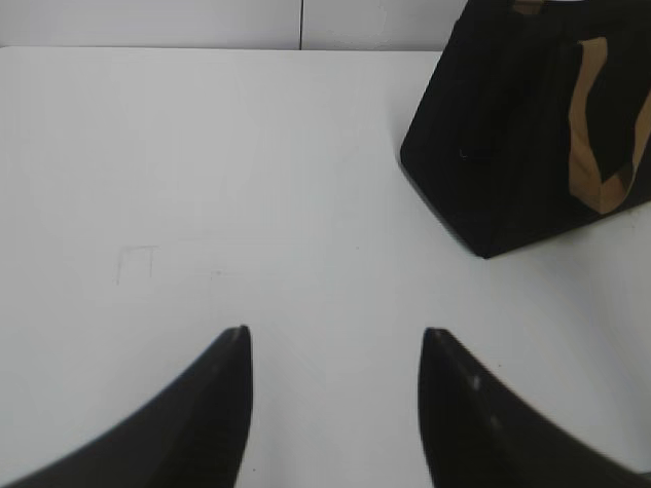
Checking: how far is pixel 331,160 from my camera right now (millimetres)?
Roughly 533 mm.
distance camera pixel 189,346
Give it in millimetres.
Roughly 387 mm.
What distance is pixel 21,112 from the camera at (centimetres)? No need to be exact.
Roughly 56 cm.
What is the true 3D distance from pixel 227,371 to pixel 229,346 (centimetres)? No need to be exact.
Roughly 1 cm.
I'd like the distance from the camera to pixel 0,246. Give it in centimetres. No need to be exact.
Roughly 44 cm.
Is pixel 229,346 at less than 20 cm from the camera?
Yes.
